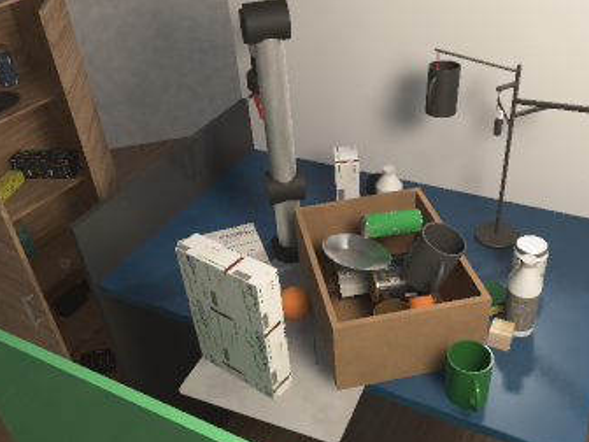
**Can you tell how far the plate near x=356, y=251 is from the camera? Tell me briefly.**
The depth is 4.5 feet.

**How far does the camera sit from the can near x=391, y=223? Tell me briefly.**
Roughly 4.5 feet.

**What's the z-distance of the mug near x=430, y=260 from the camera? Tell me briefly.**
3.8 feet or so.

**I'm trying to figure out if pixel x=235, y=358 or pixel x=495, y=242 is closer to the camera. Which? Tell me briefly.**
Pixel x=235, y=358 is in front.

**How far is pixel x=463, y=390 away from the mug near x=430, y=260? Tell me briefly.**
Estimated: 0.8 feet.

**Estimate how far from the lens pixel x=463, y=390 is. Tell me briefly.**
Its depth is about 3.7 feet.

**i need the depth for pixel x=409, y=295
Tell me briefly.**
Maybe 4.2 feet.

